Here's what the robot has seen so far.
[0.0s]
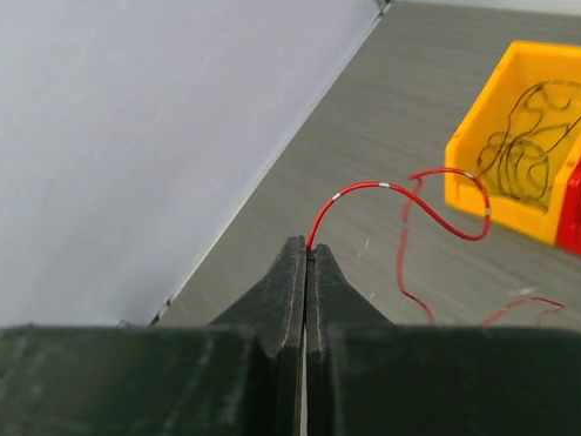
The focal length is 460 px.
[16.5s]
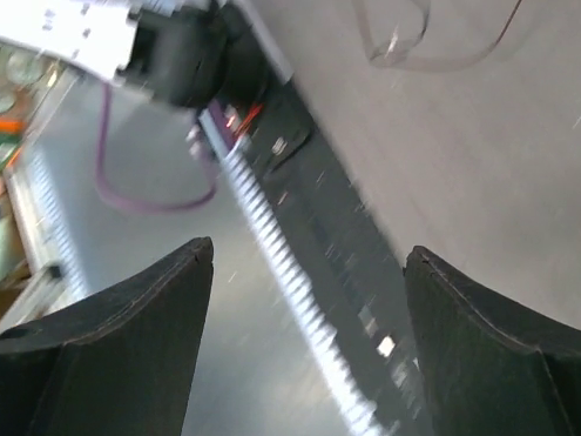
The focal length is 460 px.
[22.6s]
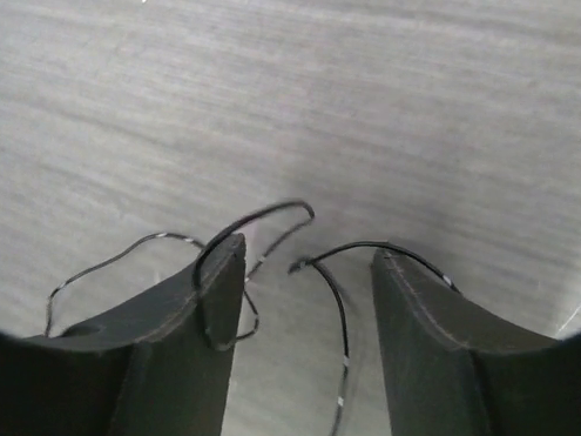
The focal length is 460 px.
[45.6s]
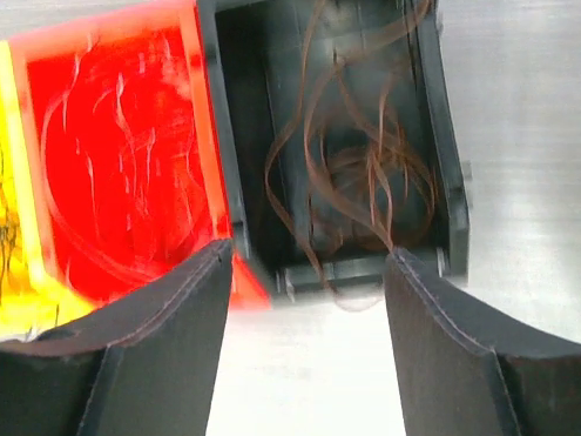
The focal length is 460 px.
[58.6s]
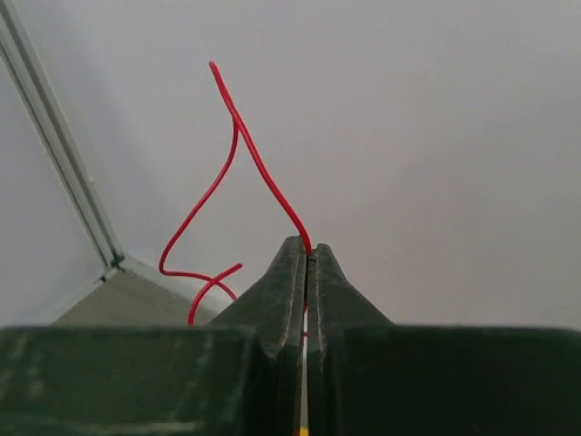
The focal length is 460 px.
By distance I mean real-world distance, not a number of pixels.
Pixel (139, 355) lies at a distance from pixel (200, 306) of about 66.1 cm.
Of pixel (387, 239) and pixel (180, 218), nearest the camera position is pixel (387, 239).
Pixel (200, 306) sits 67.5 cm from the camera.
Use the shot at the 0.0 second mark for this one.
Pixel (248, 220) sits 70.3 cm from the camera.
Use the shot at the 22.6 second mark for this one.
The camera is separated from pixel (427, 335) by 7.9 cm.
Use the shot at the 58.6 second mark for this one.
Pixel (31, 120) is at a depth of 63.3 cm.
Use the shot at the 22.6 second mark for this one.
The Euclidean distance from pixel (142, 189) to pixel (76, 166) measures 3.7 cm.
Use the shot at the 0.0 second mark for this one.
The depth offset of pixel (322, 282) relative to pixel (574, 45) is -39.5 cm.
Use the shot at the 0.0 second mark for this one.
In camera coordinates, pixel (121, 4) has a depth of 57.7 cm.
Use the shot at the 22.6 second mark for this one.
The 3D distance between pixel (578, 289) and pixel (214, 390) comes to 10.4 cm.
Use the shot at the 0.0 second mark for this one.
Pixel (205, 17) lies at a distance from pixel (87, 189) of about 29.3 cm.
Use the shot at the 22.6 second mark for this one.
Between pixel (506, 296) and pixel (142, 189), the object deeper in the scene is pixel (142, 189).
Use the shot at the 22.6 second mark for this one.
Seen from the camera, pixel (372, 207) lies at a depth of 15.1 cm.
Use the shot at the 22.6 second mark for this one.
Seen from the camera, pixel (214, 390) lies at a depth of 11.2 cm.
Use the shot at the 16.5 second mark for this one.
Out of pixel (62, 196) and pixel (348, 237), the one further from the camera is pixel (62, 196).
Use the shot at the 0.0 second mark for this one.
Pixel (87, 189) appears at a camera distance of 65.0 cm.
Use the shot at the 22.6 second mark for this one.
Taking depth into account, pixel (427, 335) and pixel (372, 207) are 7.6 cm apart.
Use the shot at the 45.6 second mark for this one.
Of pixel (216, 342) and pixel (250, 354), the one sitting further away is pixel (250, 354).
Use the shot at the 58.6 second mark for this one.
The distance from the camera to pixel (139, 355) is 3.4 cm.
